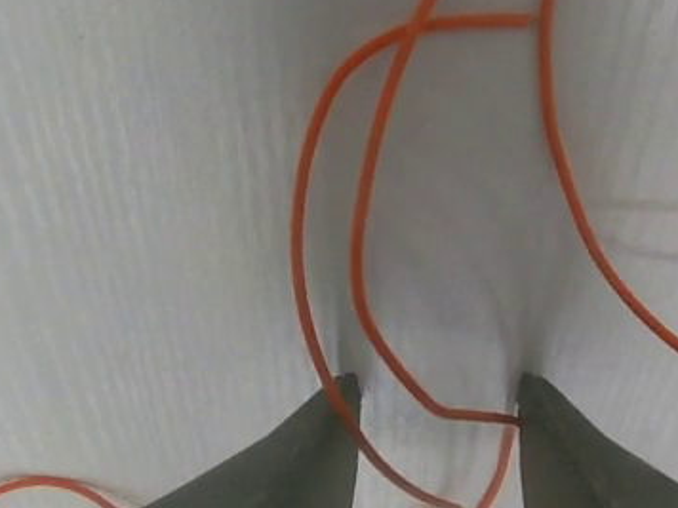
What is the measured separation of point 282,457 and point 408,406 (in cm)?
6.0

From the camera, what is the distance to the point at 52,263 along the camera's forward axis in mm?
148

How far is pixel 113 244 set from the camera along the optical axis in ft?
0.47

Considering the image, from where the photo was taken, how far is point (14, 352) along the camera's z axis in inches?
6.40

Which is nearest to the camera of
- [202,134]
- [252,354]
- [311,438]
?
[311,438]

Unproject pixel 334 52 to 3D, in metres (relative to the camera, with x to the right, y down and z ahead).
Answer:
(0.000, -0.031, 0.118)

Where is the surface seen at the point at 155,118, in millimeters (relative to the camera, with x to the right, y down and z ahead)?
(-30, -22, 129)

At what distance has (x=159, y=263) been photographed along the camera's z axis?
14.5 centimetres

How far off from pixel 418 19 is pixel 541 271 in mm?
51

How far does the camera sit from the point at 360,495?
0.17m

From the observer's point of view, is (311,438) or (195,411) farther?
(195,411)

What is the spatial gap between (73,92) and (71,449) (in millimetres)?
89

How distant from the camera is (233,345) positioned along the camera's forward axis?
153 mm

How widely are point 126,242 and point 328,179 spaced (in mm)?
41

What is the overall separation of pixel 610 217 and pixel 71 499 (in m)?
0.14

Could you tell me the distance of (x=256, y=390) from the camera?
16.0 centimetres

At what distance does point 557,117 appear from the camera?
4.63 inches

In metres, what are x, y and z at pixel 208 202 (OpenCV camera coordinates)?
(-0.023, -0.009, 0.136)

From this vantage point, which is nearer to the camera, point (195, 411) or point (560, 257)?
point (560, 257)

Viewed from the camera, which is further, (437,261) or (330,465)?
(437,261)

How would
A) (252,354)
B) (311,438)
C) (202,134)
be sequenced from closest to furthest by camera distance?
(311,438) < (202,134) < (252,354)

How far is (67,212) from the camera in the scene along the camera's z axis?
14.1 centimetres
